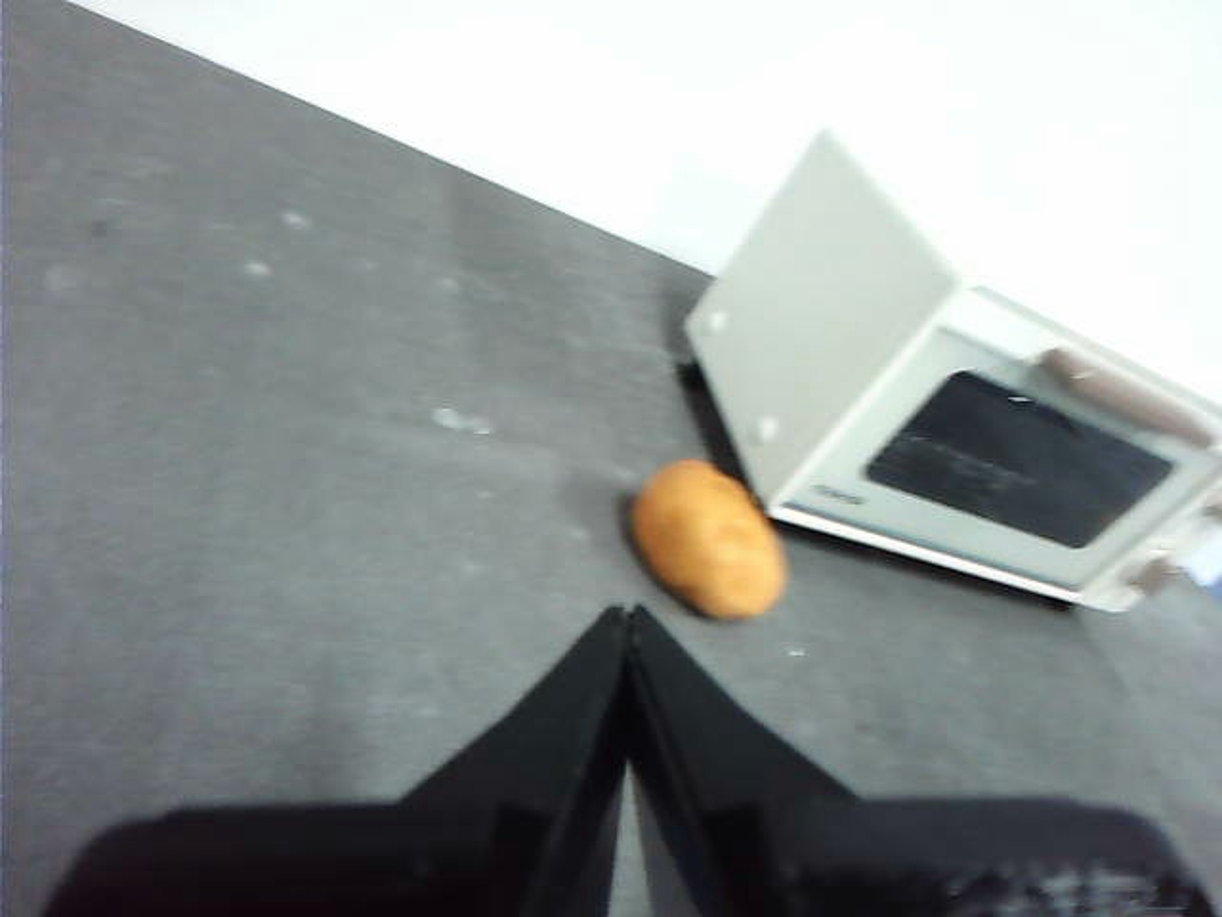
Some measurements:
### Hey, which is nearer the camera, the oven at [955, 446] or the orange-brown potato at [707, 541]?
The orange-brown potato.

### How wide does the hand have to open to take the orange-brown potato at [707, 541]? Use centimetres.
About 7 cm.

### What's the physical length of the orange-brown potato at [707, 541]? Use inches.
About 4 in.

